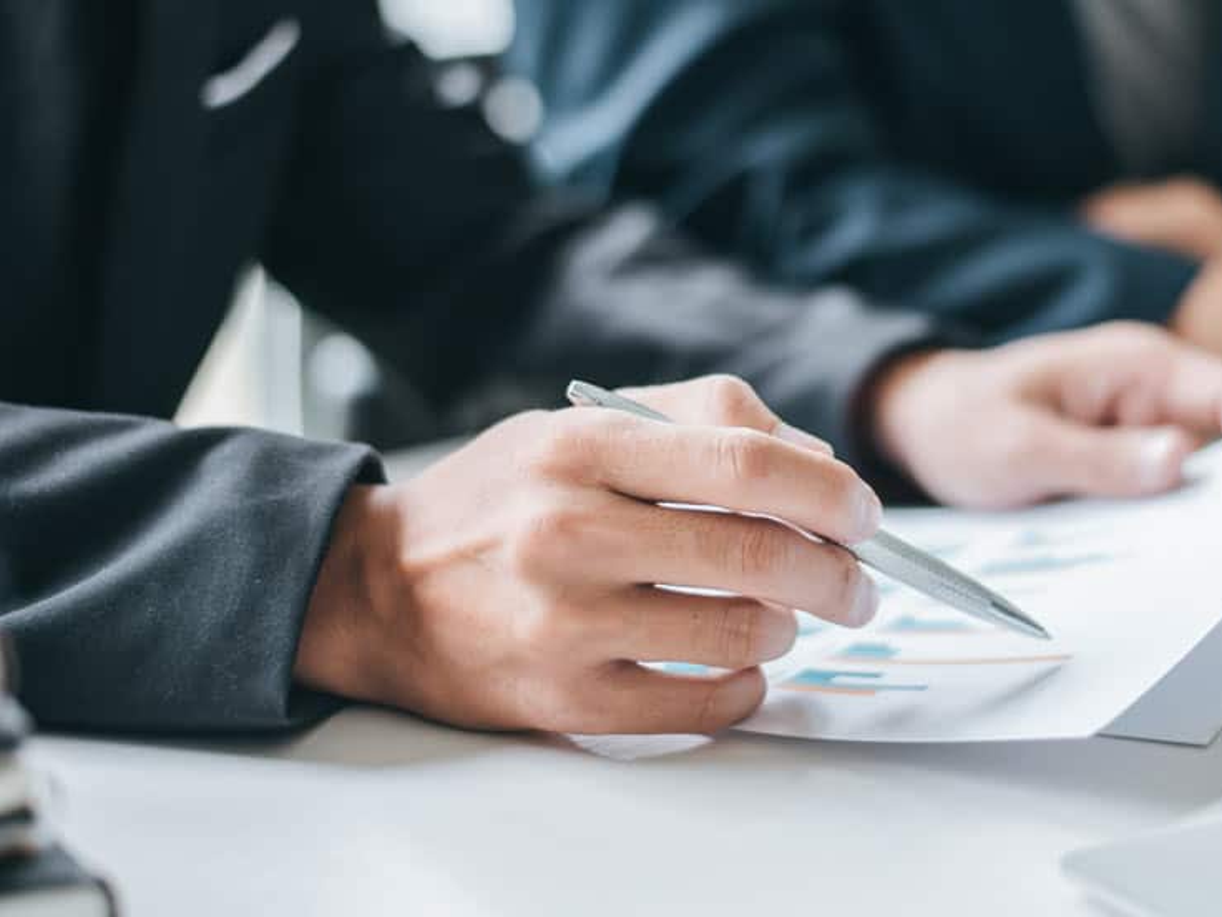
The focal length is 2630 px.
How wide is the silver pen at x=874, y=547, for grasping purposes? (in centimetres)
1.0 centimetres
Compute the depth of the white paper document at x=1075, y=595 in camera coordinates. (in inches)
31.0 inches
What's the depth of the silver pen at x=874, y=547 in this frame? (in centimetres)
70.9 centimetres
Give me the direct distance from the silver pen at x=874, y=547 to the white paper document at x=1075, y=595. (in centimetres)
10.2 centimetres
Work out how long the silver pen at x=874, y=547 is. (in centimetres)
14.5 centimetres
